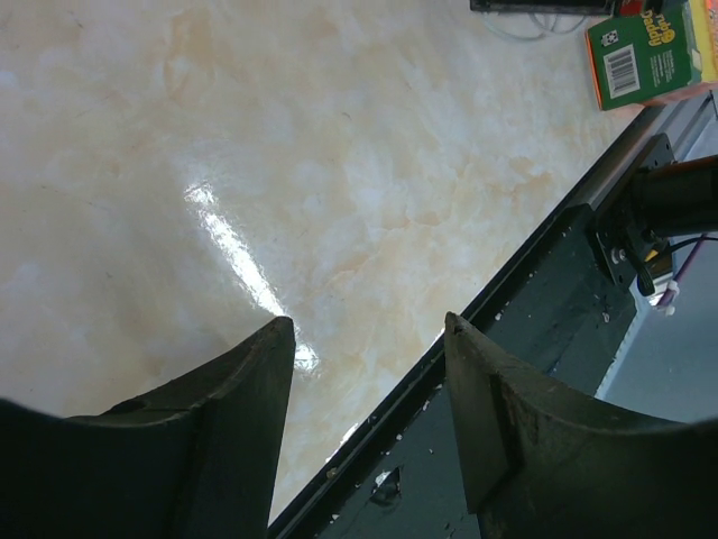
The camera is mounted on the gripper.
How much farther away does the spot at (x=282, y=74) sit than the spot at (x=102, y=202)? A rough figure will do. About 0.04 meters further away.
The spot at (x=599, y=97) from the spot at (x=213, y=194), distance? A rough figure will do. I get 0.35 meters.
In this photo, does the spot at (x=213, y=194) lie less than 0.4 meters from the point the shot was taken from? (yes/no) Yes.
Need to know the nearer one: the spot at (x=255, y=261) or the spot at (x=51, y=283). The closer one is the spot at (x=51, y=283).
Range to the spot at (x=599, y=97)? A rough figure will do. Maybe 0.37 meters.
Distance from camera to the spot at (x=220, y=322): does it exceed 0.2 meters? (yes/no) No.
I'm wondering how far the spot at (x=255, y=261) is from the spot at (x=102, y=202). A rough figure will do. The distance is about 0.06 meters.
